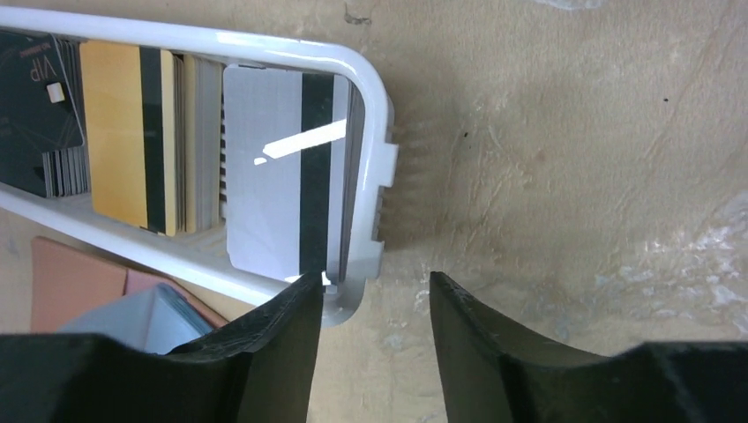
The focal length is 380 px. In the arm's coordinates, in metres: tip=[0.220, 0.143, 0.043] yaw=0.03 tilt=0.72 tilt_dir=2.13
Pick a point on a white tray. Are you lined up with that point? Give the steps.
White tray: pixel (190, 257)
Spot straight below the gripper: (406, 258)
Error right in the image ~ -0.093 m
Error up in the image ~ 0.001 m
Image right, in the arm's axes = (cos(yaw), sin(yaw)) = (cos(0.03), sin(0.03)) = (1.000, 0.030)
Image up, in the arm's axes = (-sin(yaw), cos(yaw)) = (-0.030, 1.000)
Move = error right * image right + error up * image up = -0.093 * (1.000, 0.030) + 0.001 * (-0.030, 1.000) = (-0.093, -0.002) m
Goal = tip + move = (0.220, 0.143) + (-0.093, -0.002) = (0.127, 0.141) m
Distance to move = sqrt((-0.093)**2 + (-0.002)**2) = 0.093 m
Lined up (within 0.02 m)? 0.093 >= 0.02, so no
